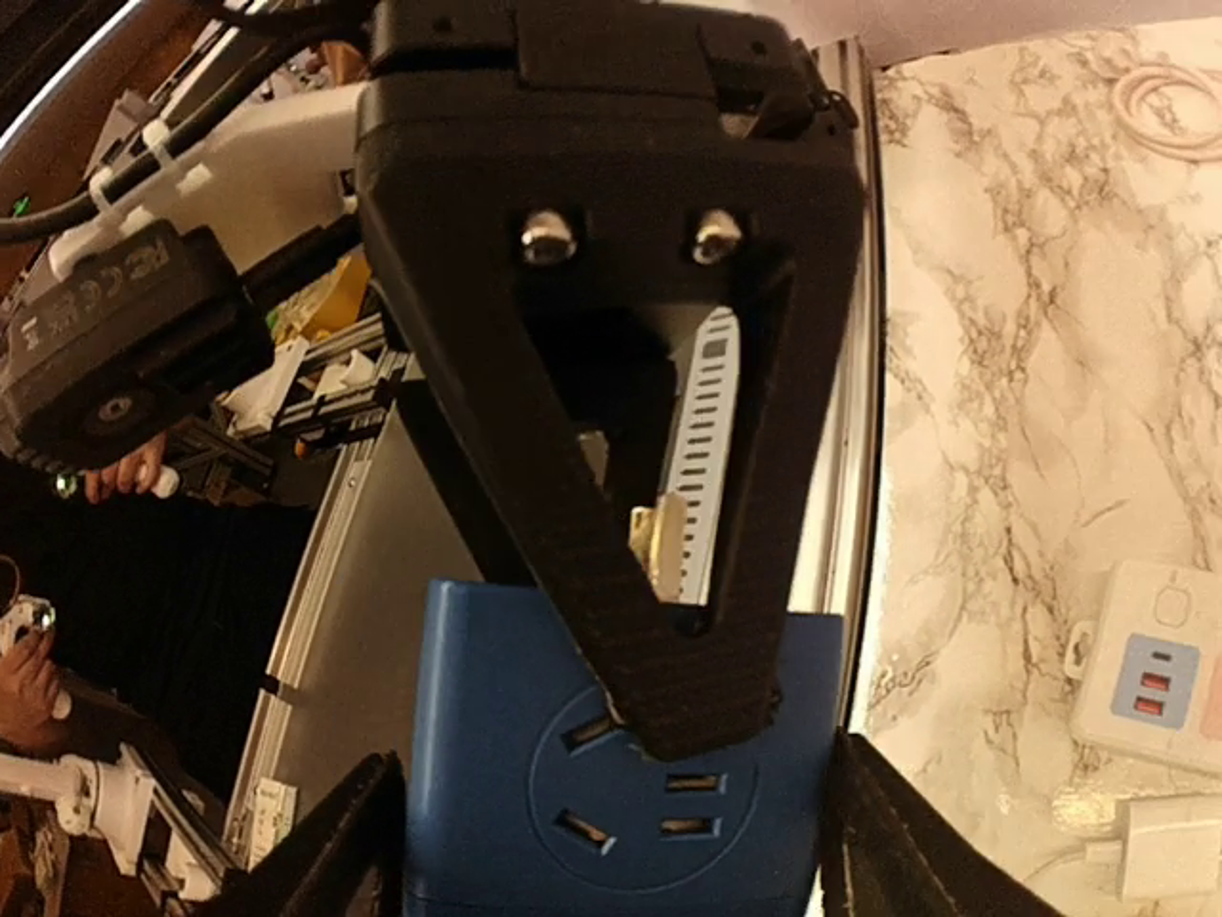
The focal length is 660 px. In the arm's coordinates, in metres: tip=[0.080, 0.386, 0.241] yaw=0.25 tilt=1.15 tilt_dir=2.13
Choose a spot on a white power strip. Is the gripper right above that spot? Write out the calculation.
White power strip: pixel (1152, 679)
Where the gripper would land: (603, 788)
Error right in the picture ~ 0.125 m
Error up in the picture ~ 0.020 m
Picture right, in the arm's axes = (cos(yaw), sin(yaw)) = (cos(0.25), sin(0.25)) = (0.969, 0.247)
Picture up, in the arm's axes = (-sin(yaw), cos(yaw)) = (-0.247, 0.969)
Move = error right * picture right + error up * picture up = 0.125 * (0.969, 0.247) + 0.020 * (-0.247, 0.969) = (0.116, 0.050) m
Goal = tip + move = (0.080, 0.386) + (0.116, 0.050) = (0.196, 0.436) m
Length of the move = sqrt(0.116**2 + 0.050**2) = 0.126 m
Lined up (within 0.02 m)? 0.126 >= 0.02, so no
